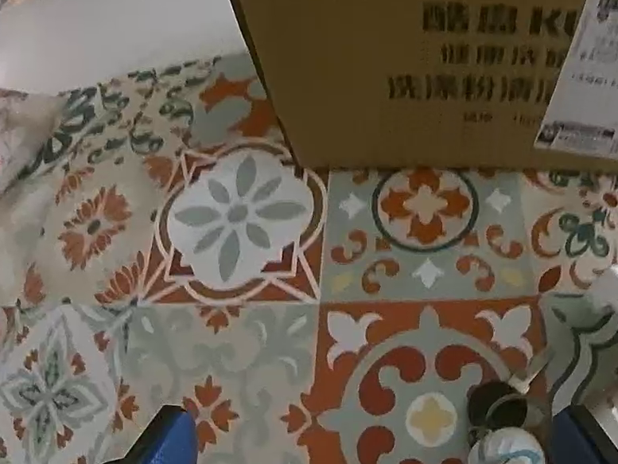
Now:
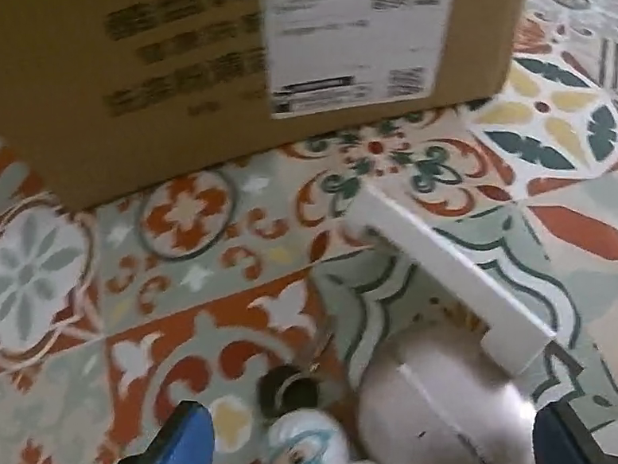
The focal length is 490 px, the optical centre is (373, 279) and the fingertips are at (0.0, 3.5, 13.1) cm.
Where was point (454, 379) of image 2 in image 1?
out of view
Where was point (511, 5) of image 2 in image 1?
out of view
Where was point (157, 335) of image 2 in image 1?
[377, 316]
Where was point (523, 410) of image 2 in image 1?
out of view
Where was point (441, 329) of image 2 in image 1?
out of view
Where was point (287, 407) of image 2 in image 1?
[499, 421]
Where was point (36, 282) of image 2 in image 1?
[249, 226]
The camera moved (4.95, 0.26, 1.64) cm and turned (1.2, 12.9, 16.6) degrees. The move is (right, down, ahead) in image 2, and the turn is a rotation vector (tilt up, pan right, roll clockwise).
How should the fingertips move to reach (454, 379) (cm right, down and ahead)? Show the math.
Same point in image 1: out of view, so can't triangulate
Estimated depth ≈ 14.2 cm
Right of the camera = (x - centre x) * depth / focal length = (454 - 373) * 14.2 / 490 = 2.3 cm
Down from the camera = (y - centre y) * depth / focal length = (379 - 279) * 14.2 / 490 = 2.9 cm
Offset = (right, down, depth) - fingertips = (2.3, 2.9, 14.2) - (0.0, 3.5, 13.1) = (2.3, -0.6, 1.1) cm
Would closing now pinch that exact spot? maybe
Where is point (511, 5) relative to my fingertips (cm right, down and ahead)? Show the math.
Same point in image 1: out of view, so can't triangulate
Estimated depth ≈ 18.2 cm
Right of the camera ≈ 6.0 cm
Down from the camera ≈ -11.9 cm
Offset = (right, down, depth) - fingertips = (6.0, -11.9, 18.2) - (0.0, 3.5, 13.1) = (6.0, -15.4, 5.1) cm
Would closing now pinch that exact spot? no
